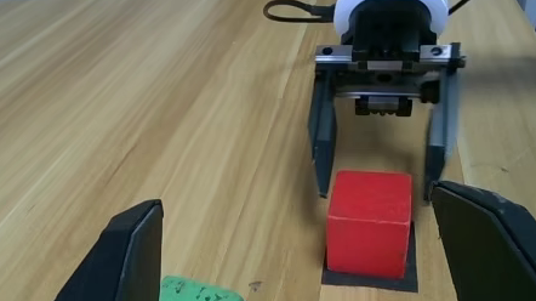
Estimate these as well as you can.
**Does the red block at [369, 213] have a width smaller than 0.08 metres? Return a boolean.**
true

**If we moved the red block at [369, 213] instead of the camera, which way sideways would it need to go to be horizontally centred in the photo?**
left

